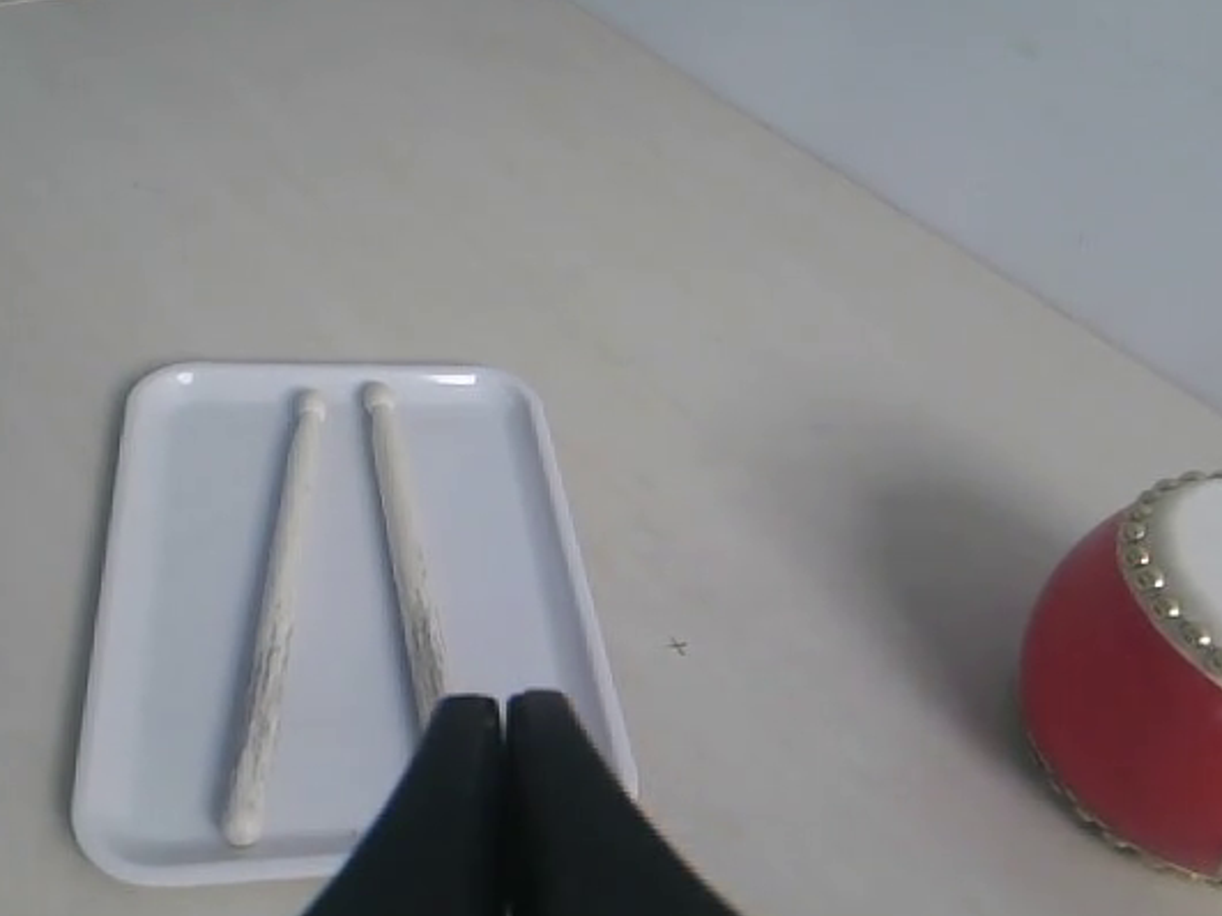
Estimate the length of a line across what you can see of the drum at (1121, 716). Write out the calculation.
Real size ≈ 12.2 cm
Edges: (1121, 509), (1121, 848)
Size in pixels = 848 − 509 = 339 px
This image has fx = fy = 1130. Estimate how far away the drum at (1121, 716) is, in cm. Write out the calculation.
Depth = focal length × real size ÷ size in pixels = 1130 × 12.2 ÷ 339 = 40.7 cm
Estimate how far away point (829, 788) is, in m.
0.428
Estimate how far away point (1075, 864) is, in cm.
41.8
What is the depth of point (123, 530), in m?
0.468
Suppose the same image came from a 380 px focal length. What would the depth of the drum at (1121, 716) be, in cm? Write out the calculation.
Depth = focal length × real size ÷ size in pixels = 380 × 12.2 ÷ 339 = 13.7 cm
